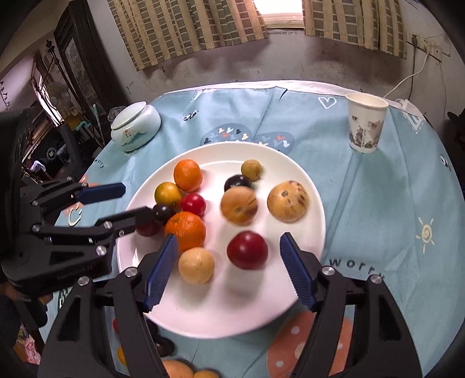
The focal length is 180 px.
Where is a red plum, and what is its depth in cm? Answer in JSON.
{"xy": [247, 250], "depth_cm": 15.1}
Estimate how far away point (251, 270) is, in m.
0.170
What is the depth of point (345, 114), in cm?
27.1
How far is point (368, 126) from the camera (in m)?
0.184
